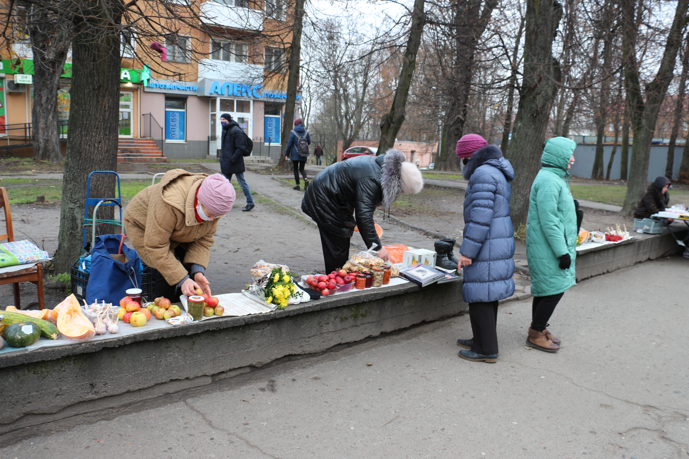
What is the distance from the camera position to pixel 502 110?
25594 millimetres

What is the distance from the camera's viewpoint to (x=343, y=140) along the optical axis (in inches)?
1676

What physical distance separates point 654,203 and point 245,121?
74.8 ft

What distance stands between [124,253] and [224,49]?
10.7ft

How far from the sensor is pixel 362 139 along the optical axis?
52.2 metres

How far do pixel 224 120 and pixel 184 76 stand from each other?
4751 mm

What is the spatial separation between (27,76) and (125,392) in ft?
81.5

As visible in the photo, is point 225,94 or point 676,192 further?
point 225,94

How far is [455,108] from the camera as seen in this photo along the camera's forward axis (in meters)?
14.9

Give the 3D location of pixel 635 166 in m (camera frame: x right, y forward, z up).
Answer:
(7.65, 12.66, 1.65)

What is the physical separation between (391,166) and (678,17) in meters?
11.3

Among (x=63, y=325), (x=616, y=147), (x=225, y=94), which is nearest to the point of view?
(x=63, y=325)

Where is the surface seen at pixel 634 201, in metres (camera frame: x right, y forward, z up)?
(7.82, 12.98, 0.77)

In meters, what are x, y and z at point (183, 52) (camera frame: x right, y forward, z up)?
(-1.84, 5.50, 2.02)

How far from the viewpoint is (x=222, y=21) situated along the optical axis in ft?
66.5

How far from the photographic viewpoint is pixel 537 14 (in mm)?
8898

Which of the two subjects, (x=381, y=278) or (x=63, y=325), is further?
(x=381, y=278)

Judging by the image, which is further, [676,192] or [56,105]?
[676,192]

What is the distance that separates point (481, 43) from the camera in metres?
9.73

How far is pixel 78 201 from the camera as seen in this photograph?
16.1 ft

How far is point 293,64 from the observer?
18.0 metres

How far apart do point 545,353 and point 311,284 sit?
2.36 metres

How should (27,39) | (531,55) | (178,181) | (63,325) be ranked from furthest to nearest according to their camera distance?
(531,55) → (27,39) → (178,181) → (63,325)
